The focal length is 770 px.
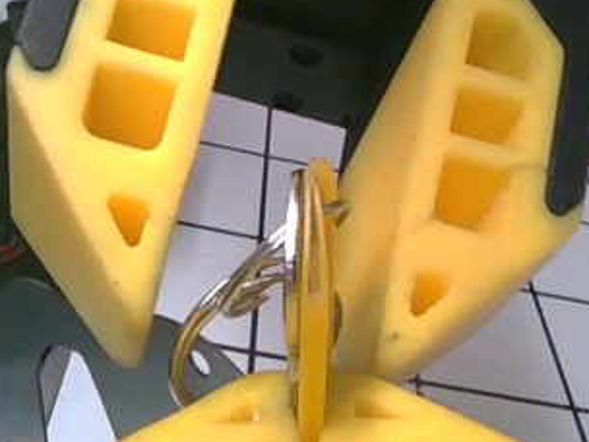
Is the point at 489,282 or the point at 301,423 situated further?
the point at 489,282

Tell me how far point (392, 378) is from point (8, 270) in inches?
15.16

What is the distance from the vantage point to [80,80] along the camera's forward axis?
3.81 inches

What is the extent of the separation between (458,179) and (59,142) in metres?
0.054

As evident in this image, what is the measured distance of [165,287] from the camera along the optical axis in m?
0.472

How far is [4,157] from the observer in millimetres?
391

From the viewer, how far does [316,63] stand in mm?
156

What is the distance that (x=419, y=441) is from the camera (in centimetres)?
7.5

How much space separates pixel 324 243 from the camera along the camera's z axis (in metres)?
0.082

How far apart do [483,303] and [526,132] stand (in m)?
0.026

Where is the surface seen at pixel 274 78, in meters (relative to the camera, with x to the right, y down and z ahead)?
(-0.004, -0.030, 0.160)

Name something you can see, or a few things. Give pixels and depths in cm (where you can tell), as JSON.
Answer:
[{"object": "small brass-gold key", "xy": [314, 311], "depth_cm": 7.9}, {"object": "silver split keyring", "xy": [221, 316]}]

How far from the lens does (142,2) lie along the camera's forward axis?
102mm

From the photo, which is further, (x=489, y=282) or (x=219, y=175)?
(x=219, y=175)

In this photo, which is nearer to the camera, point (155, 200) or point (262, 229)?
point (155, 200)

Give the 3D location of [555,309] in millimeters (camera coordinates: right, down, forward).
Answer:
(183, 61, 548)

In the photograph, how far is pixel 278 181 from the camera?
0.581 m

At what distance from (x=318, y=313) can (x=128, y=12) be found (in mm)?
52
